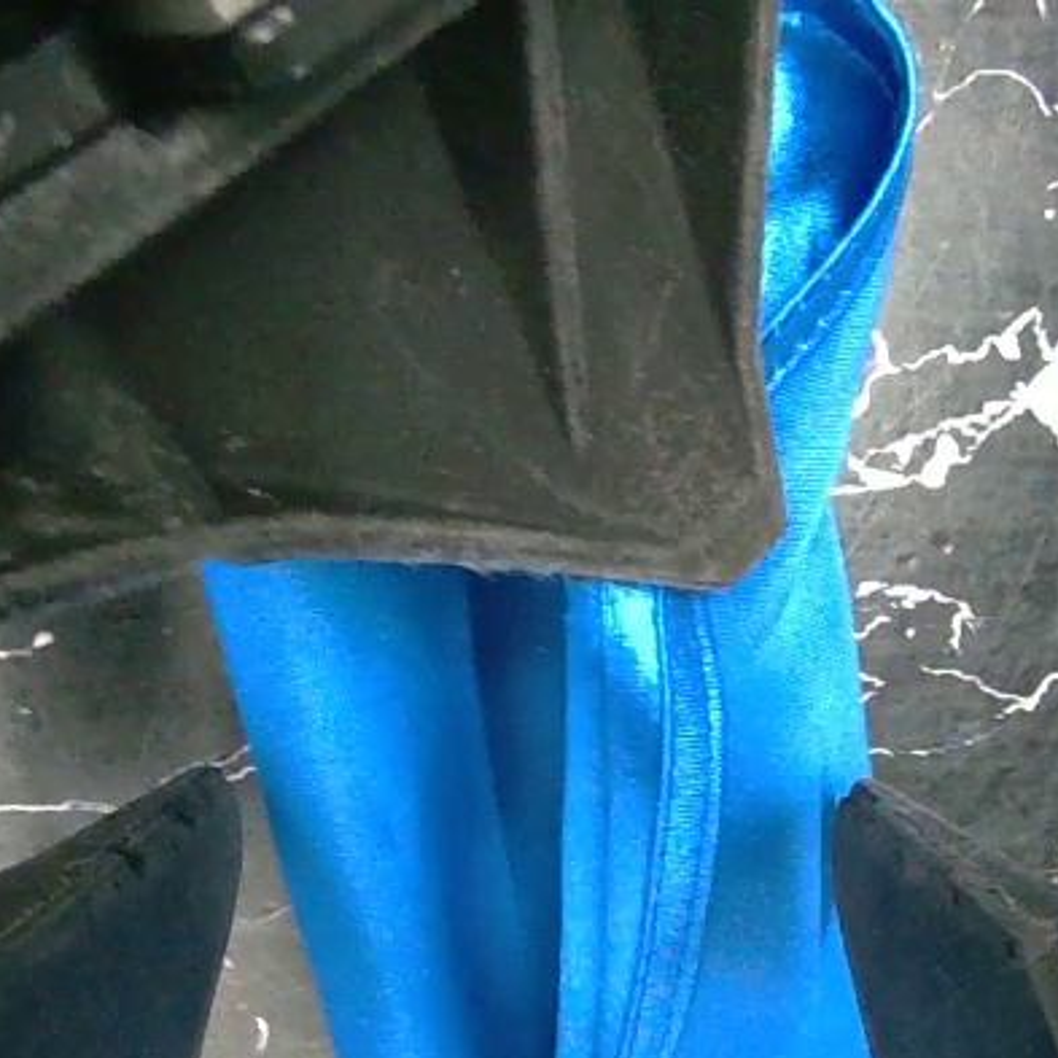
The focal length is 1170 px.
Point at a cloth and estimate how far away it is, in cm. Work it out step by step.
Position in the image: (558, 752)
Edge pixels: (225, 648), (855, 645)
Apparent size = √((855 - 225)² + (648 - 645)²) = 630 px
Real size ≈ 8.3 cm
Depth = focal length · real size / apparent size = 1170 · 8.3 / 630 = 15.4 cm
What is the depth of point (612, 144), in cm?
9.7
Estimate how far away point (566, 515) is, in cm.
11.0
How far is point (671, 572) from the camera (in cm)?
12.4
